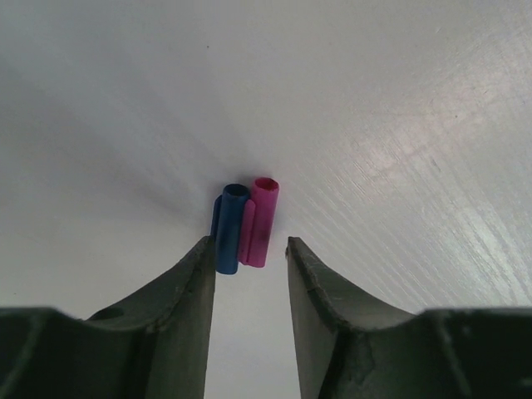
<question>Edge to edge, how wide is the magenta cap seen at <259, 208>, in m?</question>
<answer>Approximately 0.013m.</answer>
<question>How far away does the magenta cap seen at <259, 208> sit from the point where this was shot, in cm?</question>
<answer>It's about 14.5cm away.</answer>
